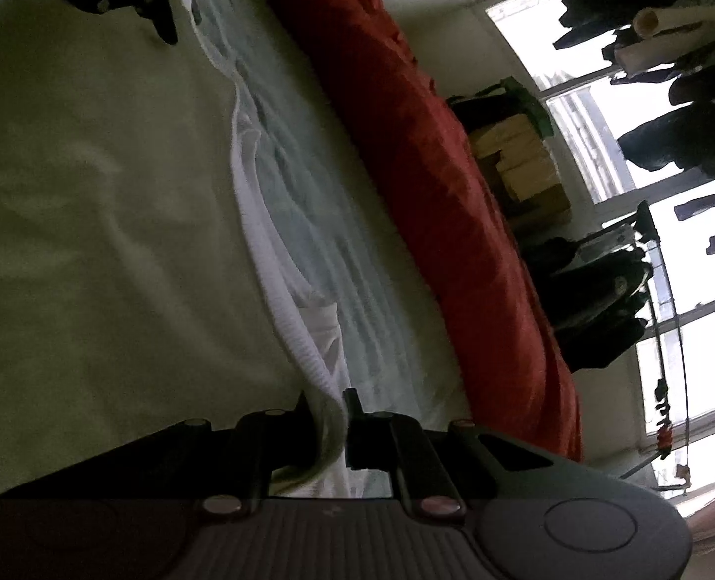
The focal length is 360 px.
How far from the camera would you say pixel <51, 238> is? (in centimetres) Close to 11.3 centimetres.
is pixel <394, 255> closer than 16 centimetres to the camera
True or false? false
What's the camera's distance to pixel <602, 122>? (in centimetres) About 152.7 centimetres from the camera.
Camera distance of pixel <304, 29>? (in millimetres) It's roughly 430 millimetres from the lens.
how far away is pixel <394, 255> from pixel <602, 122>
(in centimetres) Approximately 193.9 centimetres.
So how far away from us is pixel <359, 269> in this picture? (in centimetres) 31.9 centimetres or so.
